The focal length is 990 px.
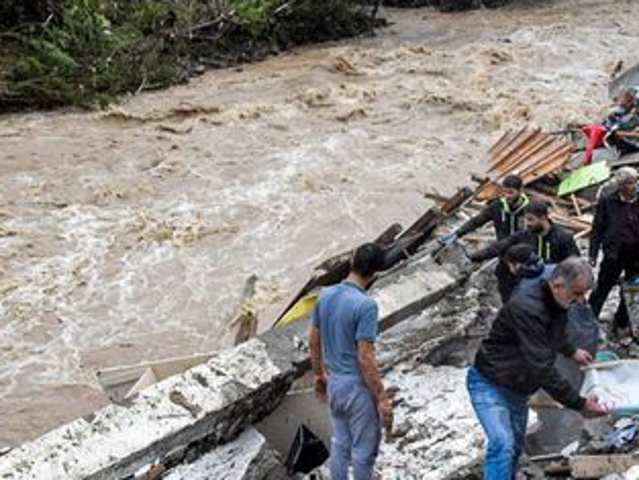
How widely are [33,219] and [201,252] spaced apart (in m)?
2.39

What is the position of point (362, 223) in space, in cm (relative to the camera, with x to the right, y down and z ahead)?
(55, -21, 1264)

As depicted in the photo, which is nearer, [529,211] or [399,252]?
[529,211]

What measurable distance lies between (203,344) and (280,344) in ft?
13.1

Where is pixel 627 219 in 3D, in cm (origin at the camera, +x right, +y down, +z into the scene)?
(222, -15, 712)

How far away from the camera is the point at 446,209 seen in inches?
403

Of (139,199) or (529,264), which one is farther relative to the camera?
(139,199)

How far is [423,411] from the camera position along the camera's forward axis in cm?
636

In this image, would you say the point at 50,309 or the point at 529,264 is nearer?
the point at 529,264

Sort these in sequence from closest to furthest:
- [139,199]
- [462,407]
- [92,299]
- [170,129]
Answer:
1. [462,407]
2. [92,299]
3. [139,199]
4. [170,129]

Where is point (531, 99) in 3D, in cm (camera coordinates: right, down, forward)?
(374, -248, 1741)

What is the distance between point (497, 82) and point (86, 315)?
10.7 metres

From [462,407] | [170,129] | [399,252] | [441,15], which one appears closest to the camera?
[462,407]

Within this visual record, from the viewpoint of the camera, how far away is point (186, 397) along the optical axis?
18.4 feet

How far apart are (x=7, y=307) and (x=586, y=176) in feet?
21.1

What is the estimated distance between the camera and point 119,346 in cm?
1003

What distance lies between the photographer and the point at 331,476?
18.2 ft

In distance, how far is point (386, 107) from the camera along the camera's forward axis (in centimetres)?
1756

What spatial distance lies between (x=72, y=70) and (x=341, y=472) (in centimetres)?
1434

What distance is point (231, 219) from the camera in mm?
12868

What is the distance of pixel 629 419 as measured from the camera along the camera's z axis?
5.48 m

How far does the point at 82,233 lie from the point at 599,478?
8.89m

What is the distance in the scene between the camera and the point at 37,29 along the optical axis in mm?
19014
